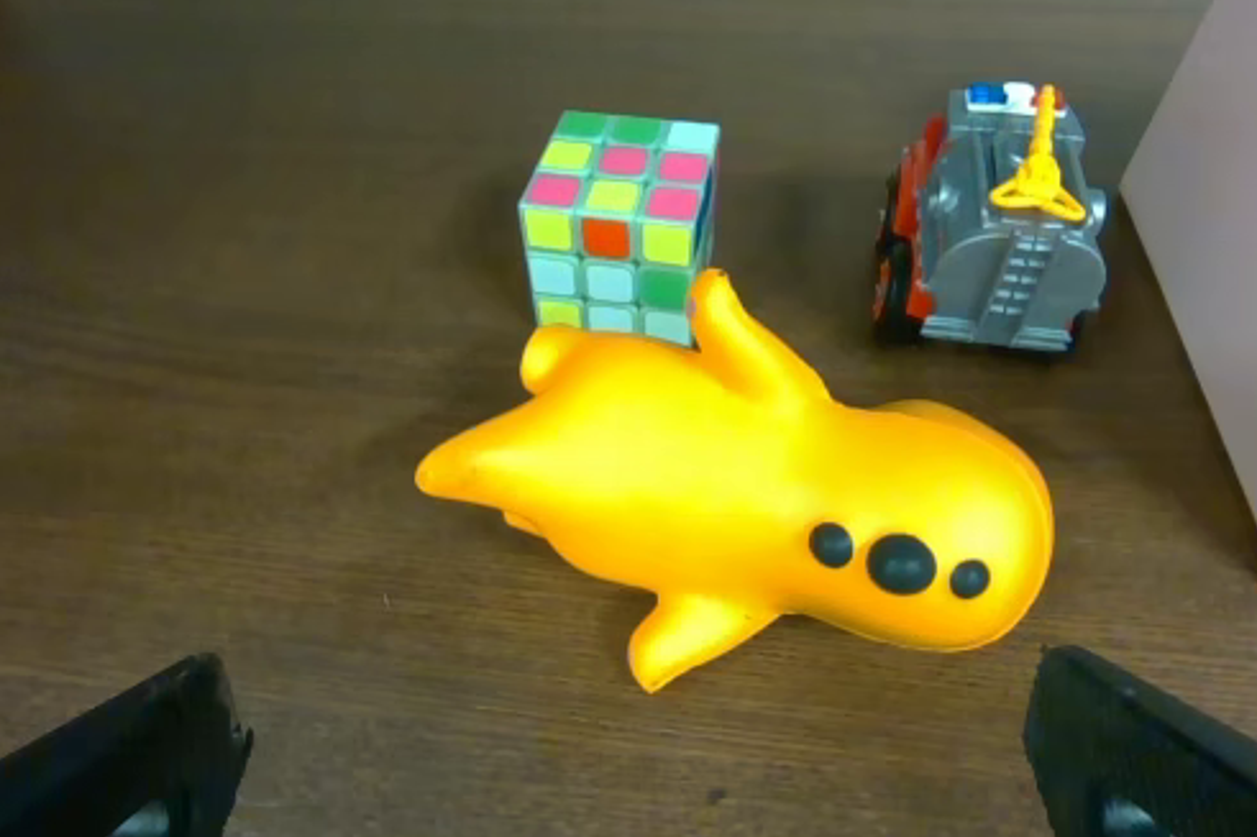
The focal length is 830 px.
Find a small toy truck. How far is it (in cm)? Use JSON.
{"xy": [997, 221], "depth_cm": 22.7}
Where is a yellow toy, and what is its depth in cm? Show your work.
Location: (756, 508)
Endpoints: (558, 329), (923, 649)
Apparent span = sqrt((923 - 558)^2 + (649 - 329)^2) = 485 px
Physical span ≈ 12.0 cm
Distance from the camera = focal length * physical span / apparent span = 830 * 12.0 / 485 = 20.5 cm
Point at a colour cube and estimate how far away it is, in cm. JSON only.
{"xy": [620, 216], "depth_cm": 25.1}
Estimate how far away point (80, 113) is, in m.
0.400
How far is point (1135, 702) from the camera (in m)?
0.077
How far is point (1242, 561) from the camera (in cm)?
23.4
